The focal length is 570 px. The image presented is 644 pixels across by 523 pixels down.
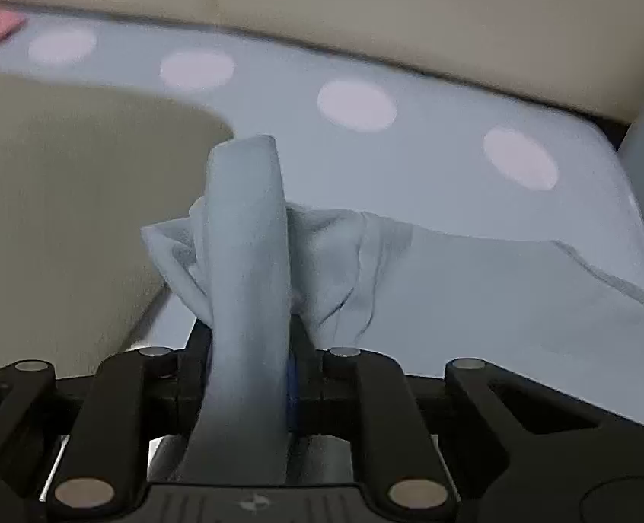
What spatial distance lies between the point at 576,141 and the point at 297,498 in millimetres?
514

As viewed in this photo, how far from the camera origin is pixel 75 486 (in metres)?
0.063

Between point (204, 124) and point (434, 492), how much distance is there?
312 mm

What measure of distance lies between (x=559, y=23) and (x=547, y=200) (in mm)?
194

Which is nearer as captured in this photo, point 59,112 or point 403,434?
point 403,434

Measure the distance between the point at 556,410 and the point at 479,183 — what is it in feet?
1.223

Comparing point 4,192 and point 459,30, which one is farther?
point 459,30

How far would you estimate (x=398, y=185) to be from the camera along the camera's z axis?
0.423 metres

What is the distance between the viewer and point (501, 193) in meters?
0.431

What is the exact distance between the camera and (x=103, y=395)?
8.8 centimetres

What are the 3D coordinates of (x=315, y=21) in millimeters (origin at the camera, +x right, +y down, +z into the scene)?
(-3, -240, 544)

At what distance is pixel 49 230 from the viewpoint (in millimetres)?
261

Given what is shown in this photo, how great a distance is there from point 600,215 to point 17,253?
416 millimetres

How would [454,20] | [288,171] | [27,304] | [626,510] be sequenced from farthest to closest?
[454,20]
[288,171]
[27,304]
[626,510]

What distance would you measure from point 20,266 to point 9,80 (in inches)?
6.05

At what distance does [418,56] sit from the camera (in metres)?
0.551

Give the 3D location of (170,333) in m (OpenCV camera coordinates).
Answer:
(-0.071, 0.035, 0.266)

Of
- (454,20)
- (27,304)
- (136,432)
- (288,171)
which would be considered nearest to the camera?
(136,432)

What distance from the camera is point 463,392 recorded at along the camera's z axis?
0.093m

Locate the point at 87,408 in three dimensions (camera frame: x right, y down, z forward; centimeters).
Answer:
(-3.6, 2.4, 8.3)

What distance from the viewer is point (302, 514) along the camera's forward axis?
0.063 m

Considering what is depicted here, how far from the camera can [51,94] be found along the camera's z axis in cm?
31.4
